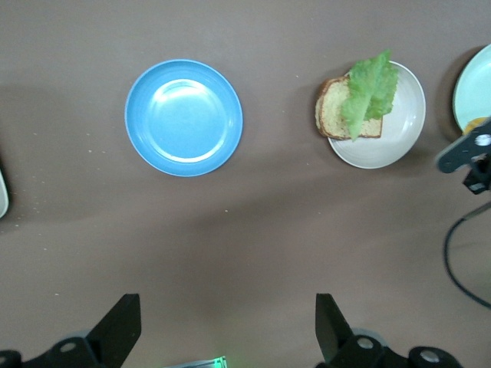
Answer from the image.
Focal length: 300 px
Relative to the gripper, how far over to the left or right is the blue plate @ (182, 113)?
10.6 cm left
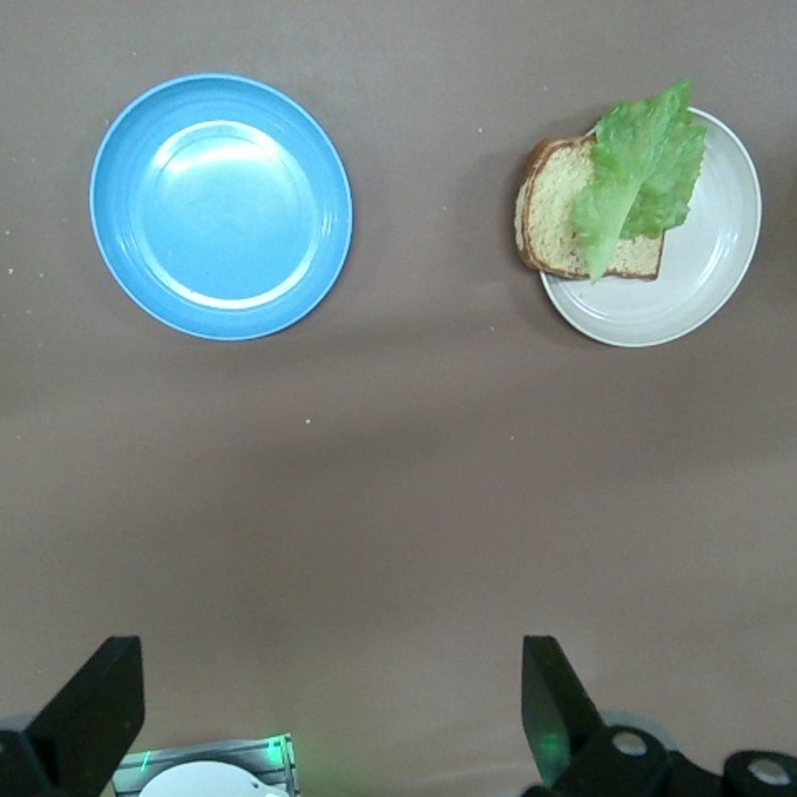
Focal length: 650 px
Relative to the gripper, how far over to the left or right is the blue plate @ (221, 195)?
11.3 cm left
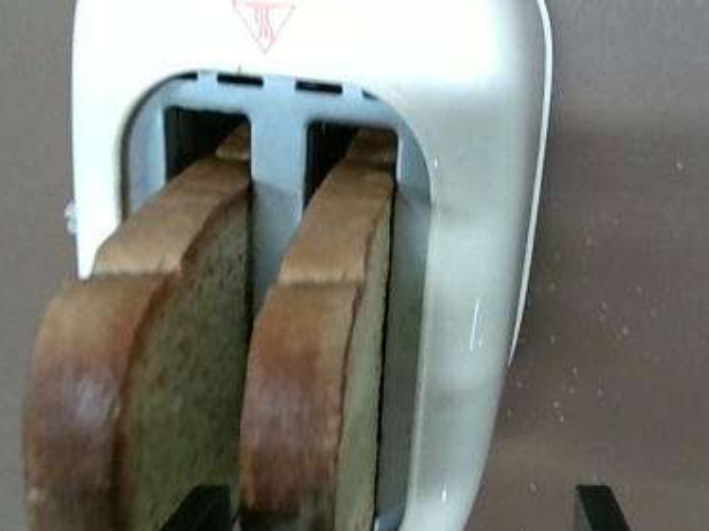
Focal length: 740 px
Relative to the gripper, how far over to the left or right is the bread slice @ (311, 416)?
1.6 cm left
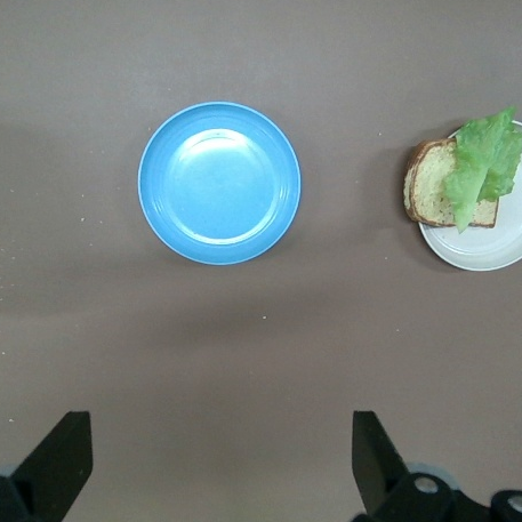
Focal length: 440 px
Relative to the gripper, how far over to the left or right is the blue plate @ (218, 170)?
3.2 cm left
